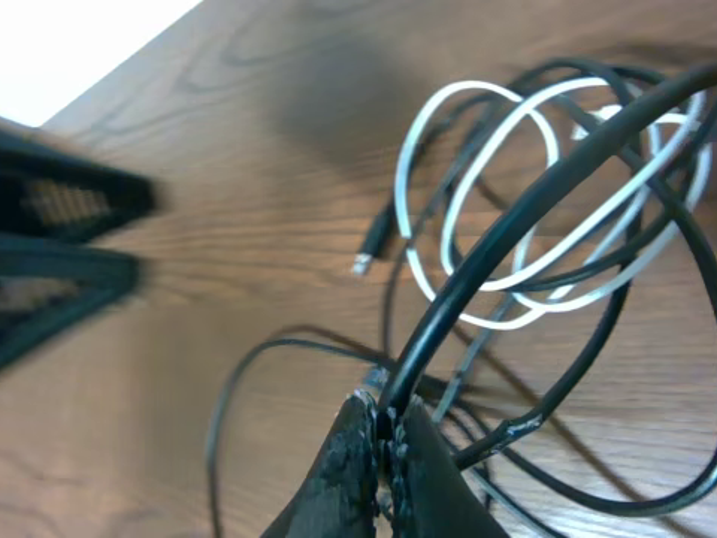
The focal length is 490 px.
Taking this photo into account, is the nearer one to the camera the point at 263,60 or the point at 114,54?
the point at 263,60

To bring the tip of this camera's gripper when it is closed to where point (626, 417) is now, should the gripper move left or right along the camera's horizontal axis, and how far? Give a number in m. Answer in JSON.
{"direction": "right", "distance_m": 0.114}

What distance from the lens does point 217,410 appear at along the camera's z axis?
1.288 feet

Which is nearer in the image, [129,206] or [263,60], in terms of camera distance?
[129,206]

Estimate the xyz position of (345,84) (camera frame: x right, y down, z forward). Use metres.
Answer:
(-0.009, -0.139, 0.365)

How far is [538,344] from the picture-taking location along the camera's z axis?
0.779ft

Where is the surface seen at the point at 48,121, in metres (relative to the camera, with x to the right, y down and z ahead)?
(-0.534, -0.254, 0.845)

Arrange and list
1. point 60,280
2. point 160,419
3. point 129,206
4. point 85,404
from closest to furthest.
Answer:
point 60,280
point 129,206
point 160,419
point 85,404

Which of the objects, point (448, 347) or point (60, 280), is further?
point (448, 347)

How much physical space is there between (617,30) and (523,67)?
5.0 cm

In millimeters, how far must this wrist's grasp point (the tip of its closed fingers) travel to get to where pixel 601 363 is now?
164

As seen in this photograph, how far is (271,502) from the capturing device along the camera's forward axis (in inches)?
13.22

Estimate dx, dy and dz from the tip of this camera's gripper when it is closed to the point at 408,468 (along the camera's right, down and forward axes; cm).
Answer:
(0.4, -0.6, -2.6)

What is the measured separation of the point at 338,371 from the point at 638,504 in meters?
0.180

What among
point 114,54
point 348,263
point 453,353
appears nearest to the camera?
point 453,353

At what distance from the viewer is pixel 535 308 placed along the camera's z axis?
24.1 cm

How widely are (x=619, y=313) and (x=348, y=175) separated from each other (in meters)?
0.200

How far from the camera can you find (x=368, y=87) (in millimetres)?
350

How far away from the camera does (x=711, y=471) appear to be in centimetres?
18.4

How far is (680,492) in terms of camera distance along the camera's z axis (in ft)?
0.623

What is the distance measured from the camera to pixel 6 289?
173 mm

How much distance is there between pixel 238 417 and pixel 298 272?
0.122m

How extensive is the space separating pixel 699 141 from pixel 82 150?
747 mm

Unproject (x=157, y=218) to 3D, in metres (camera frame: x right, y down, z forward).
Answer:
(-0.212, -0.053, 0.517)

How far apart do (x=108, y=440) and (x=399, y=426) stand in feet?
1.687

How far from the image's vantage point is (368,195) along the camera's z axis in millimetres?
330

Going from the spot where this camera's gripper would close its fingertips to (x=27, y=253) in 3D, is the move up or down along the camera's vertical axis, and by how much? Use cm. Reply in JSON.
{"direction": "up", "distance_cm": 3.9}
